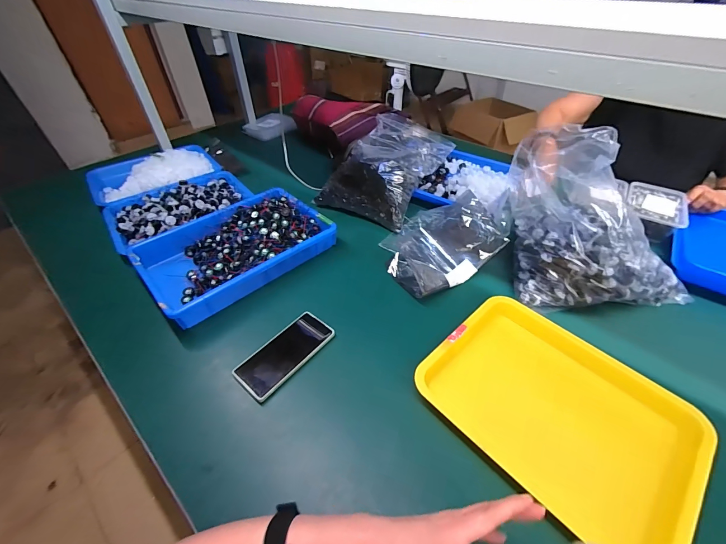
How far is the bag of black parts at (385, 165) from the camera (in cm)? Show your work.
Edge pixels: (417, 123), (356, 214)
Real size ~ 27.9 cm
Apparent size = sqrt((417 - 356)**2 + (214 - 123)**2) = 110 px
Focal length ~ 320 px
Depth = focal length * real size / apparent size = 320 * 27.9 / 110 = 81.2 cm
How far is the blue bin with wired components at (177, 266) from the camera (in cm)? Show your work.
Edge pixels: (150, 294), (306, 204)
Real size ~ 36.1 cm
Apparent size = sqrt((306 - 150)**2 + (294 - 204)**2) = 180 px
Depth = focal length * real size / apparent size = 320 * 36.1 / 180 = 64.2 cm
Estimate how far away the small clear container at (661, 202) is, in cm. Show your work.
Edge pixels: (626, 197), (688, 212)
Real size ~ 14.7 cm
Apparent size = sqrt((688 - 626)**2 + (212 - 197)**2) = 64 px
Depth = focal length * real size / apparent size = 320 * 14.7 / 64 = 73.5 cm
